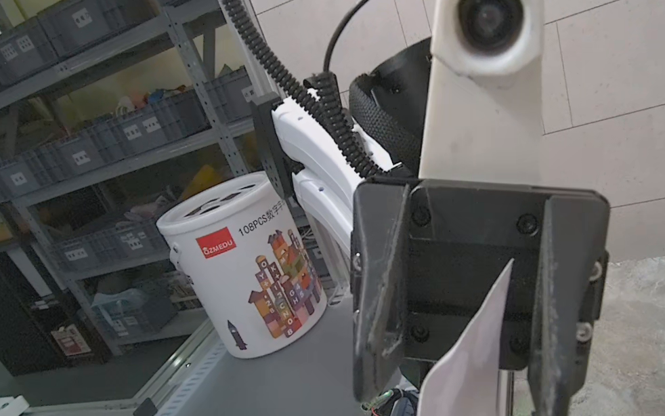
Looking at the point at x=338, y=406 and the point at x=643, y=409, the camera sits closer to the point at x=643, y=409.
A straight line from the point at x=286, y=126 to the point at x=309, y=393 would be 34.5 centimeters long.
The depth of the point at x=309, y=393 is 59.6 centimeters.
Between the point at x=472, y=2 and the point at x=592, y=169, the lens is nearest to the point at x=472, y=2.
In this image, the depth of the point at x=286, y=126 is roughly 40.9 centimeters.
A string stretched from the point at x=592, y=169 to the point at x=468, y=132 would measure 52.9 centimeters.
